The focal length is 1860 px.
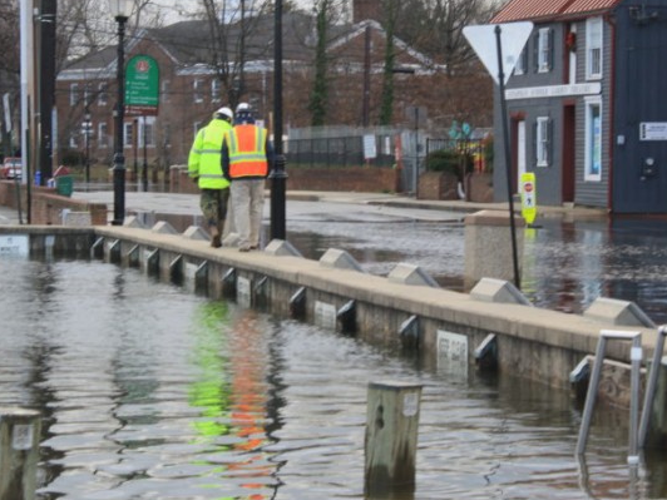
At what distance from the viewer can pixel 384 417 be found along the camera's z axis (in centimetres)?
926

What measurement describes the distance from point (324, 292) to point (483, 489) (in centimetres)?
978

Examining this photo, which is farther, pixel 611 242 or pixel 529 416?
pixel 611 242

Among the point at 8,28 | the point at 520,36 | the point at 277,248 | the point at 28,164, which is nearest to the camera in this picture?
the point at 520,36

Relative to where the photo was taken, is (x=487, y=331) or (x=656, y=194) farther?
(x=656, y=194)

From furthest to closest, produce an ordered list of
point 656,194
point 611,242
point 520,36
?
point 656,194 → point 611,242 → point 520,36

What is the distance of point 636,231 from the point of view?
38253 mm

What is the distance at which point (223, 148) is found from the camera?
77.5 ft

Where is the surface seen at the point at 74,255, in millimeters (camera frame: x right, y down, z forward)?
(-4500, 88, 32311)

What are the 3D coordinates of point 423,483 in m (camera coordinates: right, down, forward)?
(0.46, 1.21, 9.66)

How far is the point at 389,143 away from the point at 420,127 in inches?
183

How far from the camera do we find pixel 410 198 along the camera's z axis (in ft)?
197

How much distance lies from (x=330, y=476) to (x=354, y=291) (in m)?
8.26

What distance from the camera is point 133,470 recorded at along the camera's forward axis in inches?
394

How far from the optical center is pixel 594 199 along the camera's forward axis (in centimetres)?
4945

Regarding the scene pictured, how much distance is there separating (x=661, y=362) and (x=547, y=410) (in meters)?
1.90

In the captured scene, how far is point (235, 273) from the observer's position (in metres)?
22.8

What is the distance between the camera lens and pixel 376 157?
67.8m

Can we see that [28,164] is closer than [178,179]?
Yes

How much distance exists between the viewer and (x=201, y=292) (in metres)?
23.1

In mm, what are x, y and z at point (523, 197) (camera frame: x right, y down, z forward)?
(4253, -1180, 41853)

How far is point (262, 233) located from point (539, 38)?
2112 cm

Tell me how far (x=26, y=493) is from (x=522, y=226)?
1509cm
